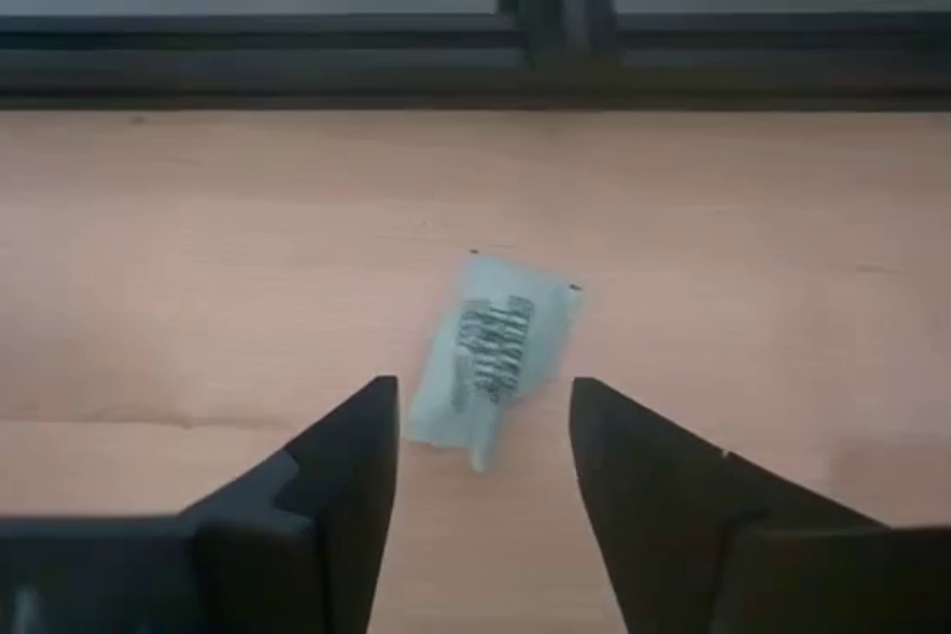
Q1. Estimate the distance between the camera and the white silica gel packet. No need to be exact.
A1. ~162 millimeters.

